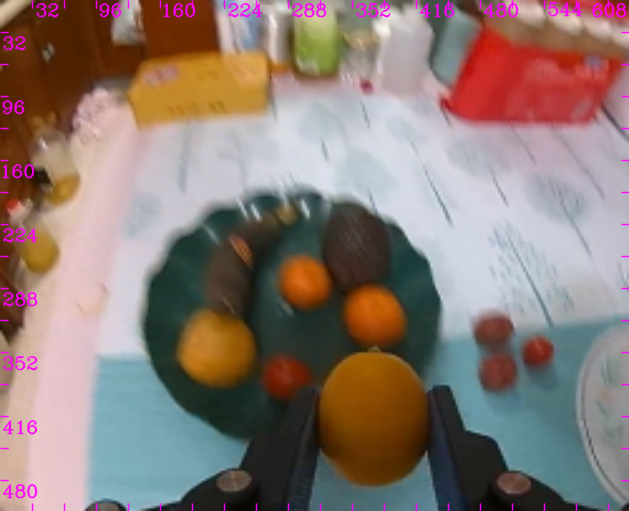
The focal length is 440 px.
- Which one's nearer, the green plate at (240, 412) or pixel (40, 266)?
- The green plate at (240, 412)
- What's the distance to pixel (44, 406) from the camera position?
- 0.298 metres
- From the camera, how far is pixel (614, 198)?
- 0.486 metres
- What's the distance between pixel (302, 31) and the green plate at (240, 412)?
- 0.485 metres
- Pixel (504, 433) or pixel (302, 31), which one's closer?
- Pixel (504, 433)
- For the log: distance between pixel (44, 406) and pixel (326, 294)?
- 0.257 metres
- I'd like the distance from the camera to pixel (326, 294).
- 0.344 metres
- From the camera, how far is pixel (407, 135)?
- 0.532 metres
